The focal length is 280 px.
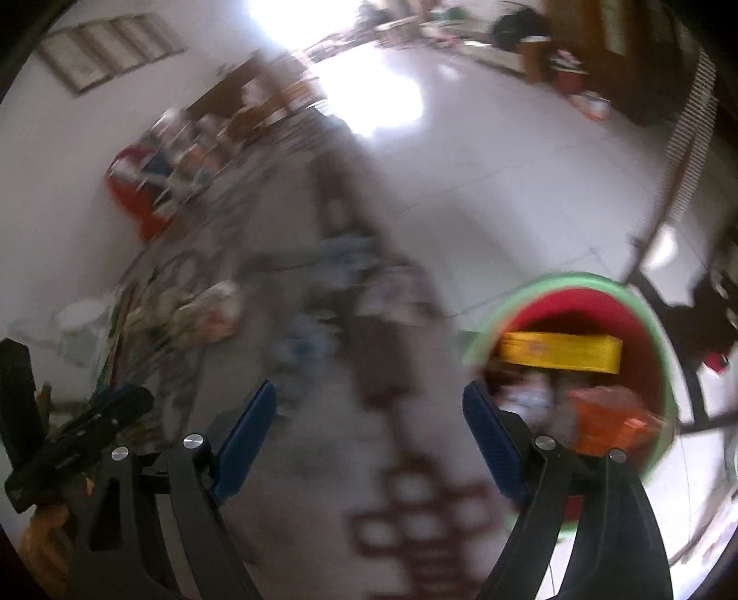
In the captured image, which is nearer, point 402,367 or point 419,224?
point 402,367

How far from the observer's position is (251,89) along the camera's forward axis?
0.790m

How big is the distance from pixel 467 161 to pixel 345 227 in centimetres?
132.8

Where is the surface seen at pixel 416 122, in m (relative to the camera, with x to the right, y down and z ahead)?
(0.322, -1.290, 1.619)

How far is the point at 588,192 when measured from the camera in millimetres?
929

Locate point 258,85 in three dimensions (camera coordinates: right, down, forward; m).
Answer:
(-0.440, -0.890, 0.793)

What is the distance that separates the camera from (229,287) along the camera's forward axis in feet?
0.919

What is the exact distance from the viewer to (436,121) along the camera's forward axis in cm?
154.4

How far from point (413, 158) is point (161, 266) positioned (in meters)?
1.418

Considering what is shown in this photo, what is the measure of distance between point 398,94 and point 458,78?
0.567 m

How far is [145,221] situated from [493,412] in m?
1.333

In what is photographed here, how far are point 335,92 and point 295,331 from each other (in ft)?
10.976

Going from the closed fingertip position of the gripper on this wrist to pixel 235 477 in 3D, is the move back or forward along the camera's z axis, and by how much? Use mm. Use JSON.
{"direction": "back", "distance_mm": 55}

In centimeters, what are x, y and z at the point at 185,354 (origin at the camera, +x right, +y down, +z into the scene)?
(-25.1, 6.0, 32.5)

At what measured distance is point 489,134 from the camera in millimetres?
1312

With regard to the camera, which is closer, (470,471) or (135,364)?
(470,471)

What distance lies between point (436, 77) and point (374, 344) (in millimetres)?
2775

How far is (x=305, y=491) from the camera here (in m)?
0.188

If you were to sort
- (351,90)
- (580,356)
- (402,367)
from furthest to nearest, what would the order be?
(351,90)
(580,356)
(402,367)

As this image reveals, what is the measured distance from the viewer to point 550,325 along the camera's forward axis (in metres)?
0.288

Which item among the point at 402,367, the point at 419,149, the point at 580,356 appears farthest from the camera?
the point at 419,149

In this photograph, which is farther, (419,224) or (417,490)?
(419,224)

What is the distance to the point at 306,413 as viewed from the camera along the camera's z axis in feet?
0.713

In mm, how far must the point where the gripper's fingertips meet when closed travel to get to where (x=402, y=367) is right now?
75

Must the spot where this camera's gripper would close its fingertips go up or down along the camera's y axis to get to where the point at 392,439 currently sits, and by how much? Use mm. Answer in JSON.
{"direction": "down", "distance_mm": 52}

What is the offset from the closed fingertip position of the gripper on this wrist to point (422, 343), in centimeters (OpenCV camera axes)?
(3.7, -1.3, 7.5)

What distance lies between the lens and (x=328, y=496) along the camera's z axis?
0.592 ft
